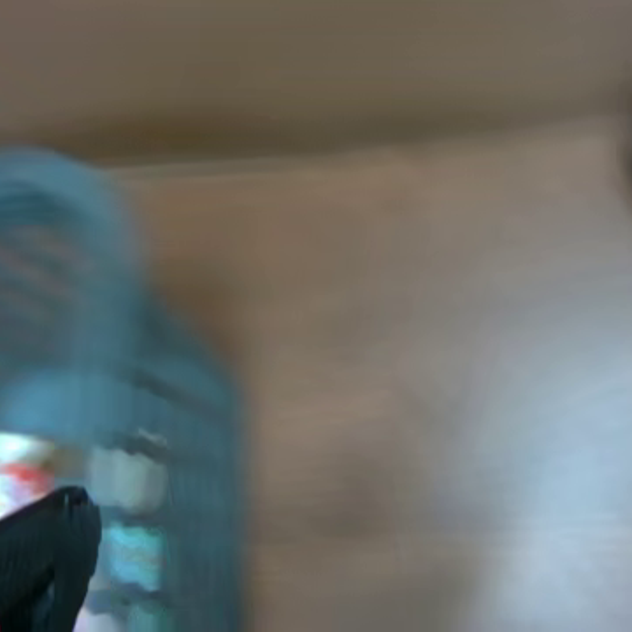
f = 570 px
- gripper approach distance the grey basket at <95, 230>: 21 cm.
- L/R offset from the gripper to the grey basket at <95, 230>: 15 cm to the left.
